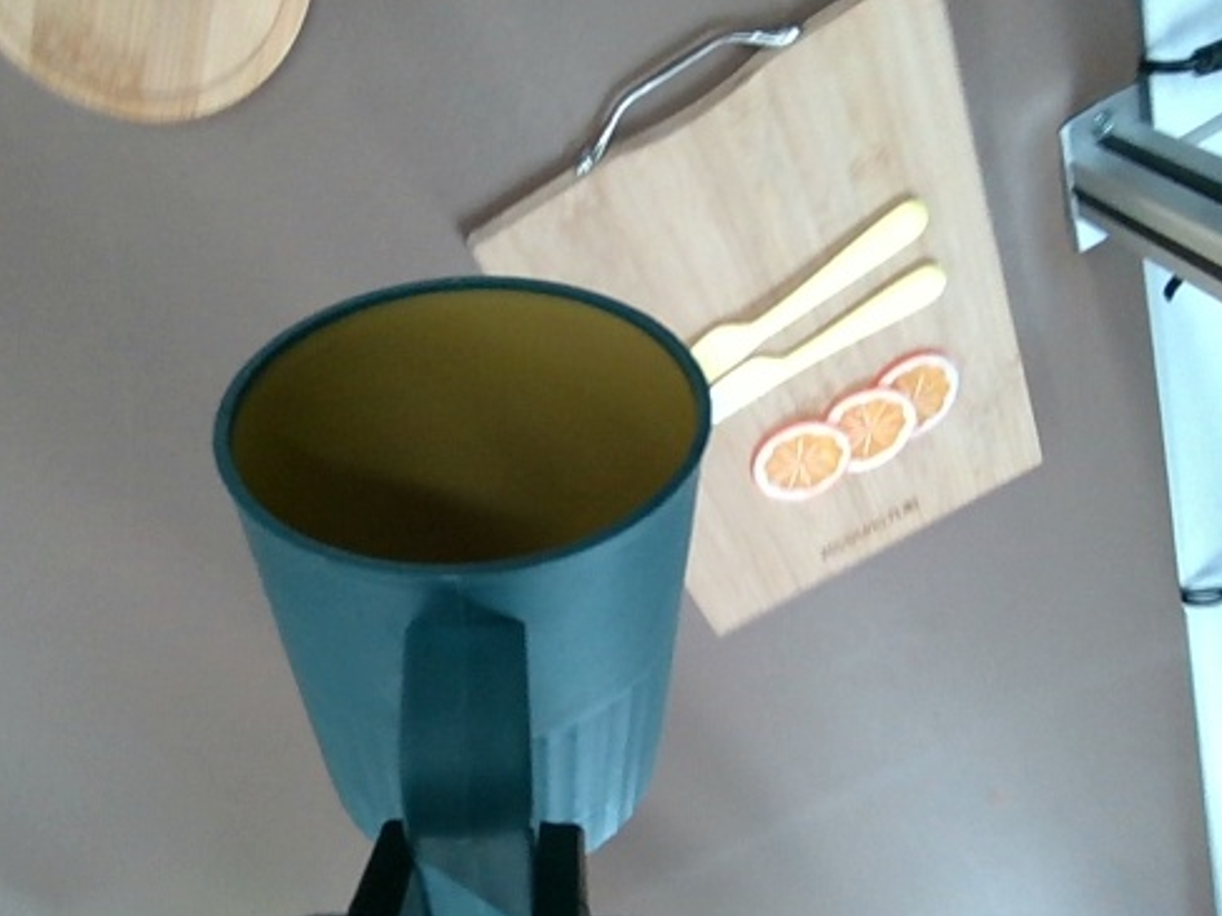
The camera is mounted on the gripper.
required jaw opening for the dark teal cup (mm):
67
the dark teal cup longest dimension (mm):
111
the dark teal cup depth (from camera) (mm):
208
